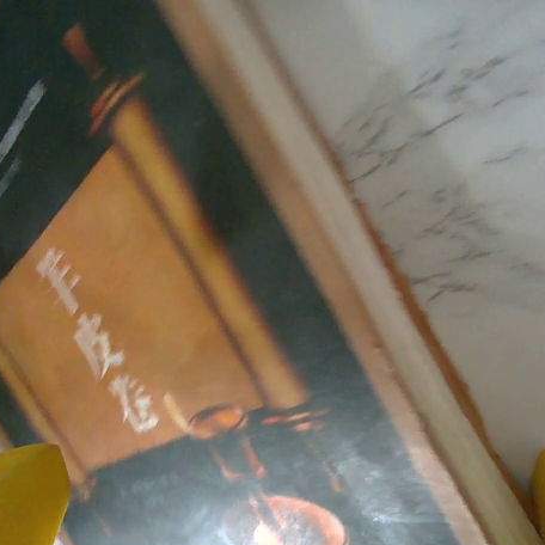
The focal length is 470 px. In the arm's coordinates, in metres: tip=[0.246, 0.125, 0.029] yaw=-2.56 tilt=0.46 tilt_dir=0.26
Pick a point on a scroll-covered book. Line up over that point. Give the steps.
Scroll-covered book: pixel (154, 300)
Going straight down, the gripper lands at: (308, 459)
Offset right in the picture ~ -0.036 m
Offset up in the picture ~ 0.029 m
Picture right, in the arm's axes = (cos(yaw), sin(yaw)) = (cos(-2.56), sin(-2.56)) = (-0.836, -0.549)
Picture up, in the arm's axes = (-sin(yaw), cos(yaw)) = (0.549, -0.836)
Move = offset right * picture right + offset up * picture up = -0.036 * (-0.836, -0.549) + 0.029 * (0.549, -0.836) = (0.046, -0.004) m
New position = tip + move = (0.246, 0.125) + (0.046, -0.004) = (0.292, 0.121) m
Distance to move = sqrt(0.046**2 + (-0.004)**2) = 0.046 m
Lined up already (within 0.02 m)? 0.046 >= 0.02, so no
